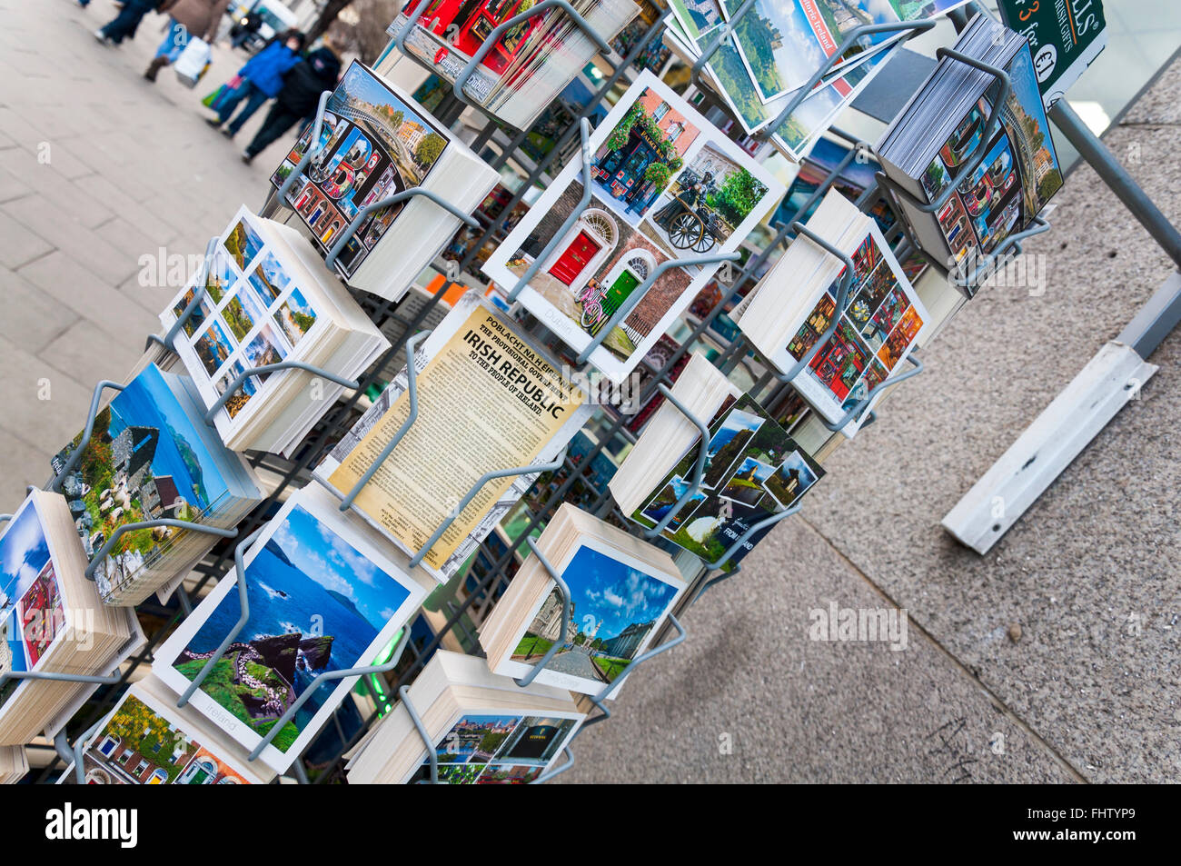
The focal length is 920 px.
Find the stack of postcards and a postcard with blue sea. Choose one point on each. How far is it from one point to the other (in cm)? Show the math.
Stack of postcards: pixel (963, 138), depth ≈ 59.2 cm
Postcard with blue sea: pixel (292, 628), depth ≈ 58.3 cm
Offset in the image plane ≈ 53.0 cm
Depth offset = 59.2 - 58.3 = 0.9 cm
Straight-line distance = sqrt(offset in the image plane^2 + depth offset^2) = sqrt(53.0^2 + 0.9^2) = 53.0 cm
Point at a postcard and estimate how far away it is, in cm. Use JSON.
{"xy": [636, 225], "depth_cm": 57.1}
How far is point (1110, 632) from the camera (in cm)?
87.7
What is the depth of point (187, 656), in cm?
57.8
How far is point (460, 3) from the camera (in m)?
0.549
